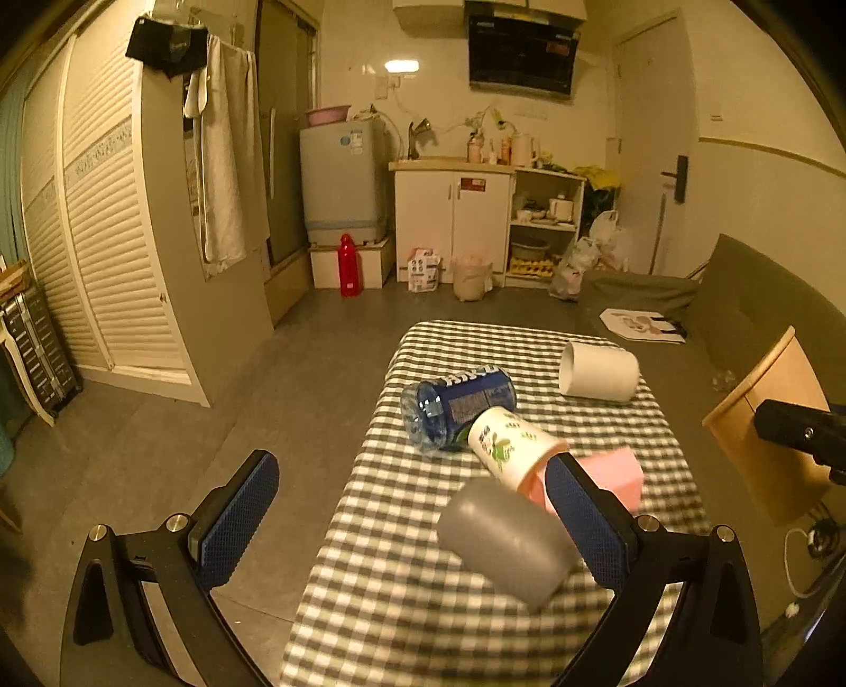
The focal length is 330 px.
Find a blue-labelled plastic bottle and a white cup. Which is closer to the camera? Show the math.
Blue-labelled plastic bottle: pixel (442, 409), depth ≈ 29.6 cm
White cup: pixel (603, 373), depth ≈ 34.9 cm
Compare the depths: 29.6 < 34.9
Closer: blue-labelled plastic bottle
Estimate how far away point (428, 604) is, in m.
0.195
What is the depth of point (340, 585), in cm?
20.7
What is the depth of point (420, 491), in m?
0.287
